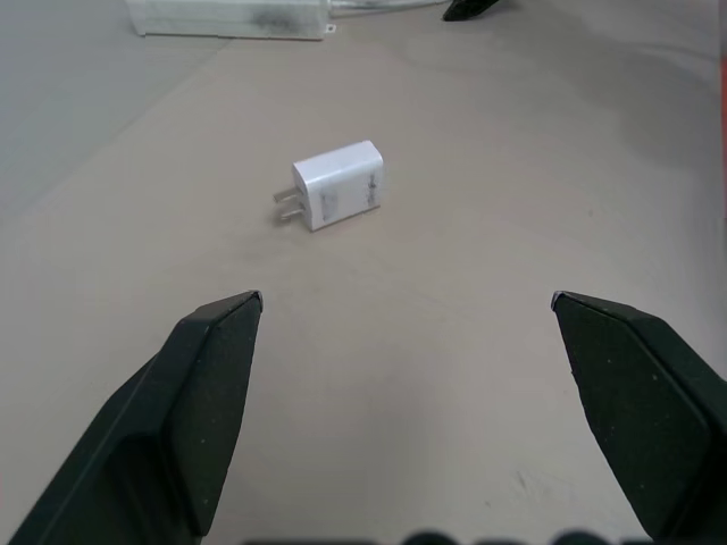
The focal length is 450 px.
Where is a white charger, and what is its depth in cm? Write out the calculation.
Pixel: (339, 182)
Endpoints: (320, 154), (341, 219)
Apparent size = √((341 - 320)² + (219 - 154)²) = 68 px
True size ≈ 3.4 cm
Distance = focal length × true size / apparent size = 450 × 3.4 / 68 = 22.5 cm
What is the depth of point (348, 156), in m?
0.221
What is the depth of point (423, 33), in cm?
35.1
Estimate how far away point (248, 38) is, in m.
0.356
